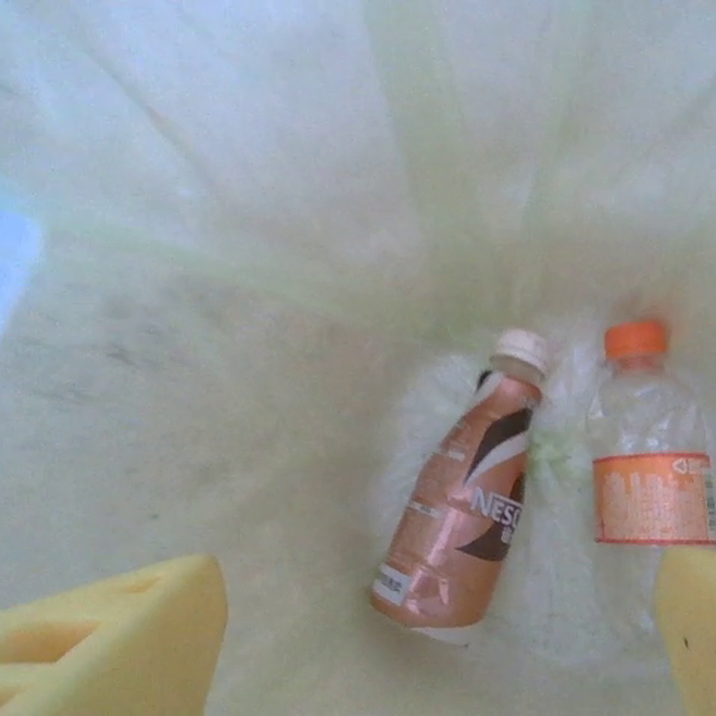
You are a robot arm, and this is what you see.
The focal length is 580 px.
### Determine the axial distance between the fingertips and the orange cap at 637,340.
20.4 centimeters

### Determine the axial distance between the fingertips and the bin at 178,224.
9.1 centimeters

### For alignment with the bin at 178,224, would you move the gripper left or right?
Left

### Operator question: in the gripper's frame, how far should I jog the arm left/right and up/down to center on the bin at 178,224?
7.1 centimeters left and 3.7 centimeters up

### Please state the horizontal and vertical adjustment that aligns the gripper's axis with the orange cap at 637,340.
10.5 centimeters right and 4.7 centimeters down

